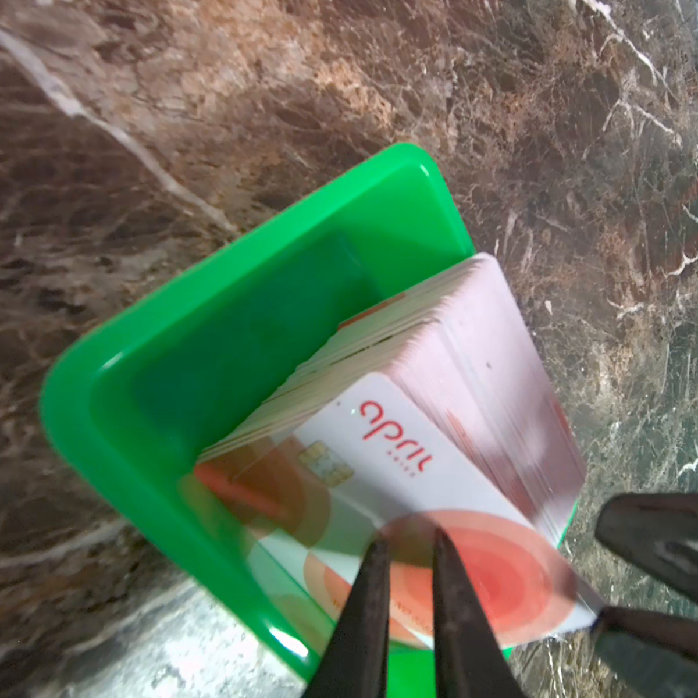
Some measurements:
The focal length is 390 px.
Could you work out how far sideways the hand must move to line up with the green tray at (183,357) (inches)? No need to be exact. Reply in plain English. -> Seen from the wrist camera, the green tray at (183,357) is offset from the fingertips by 2 in to the left.
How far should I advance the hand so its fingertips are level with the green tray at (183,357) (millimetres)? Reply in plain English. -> Counting only the direction the gripper points, the green tray at (183,357) is ahead of the jaw tips by 26 mm.
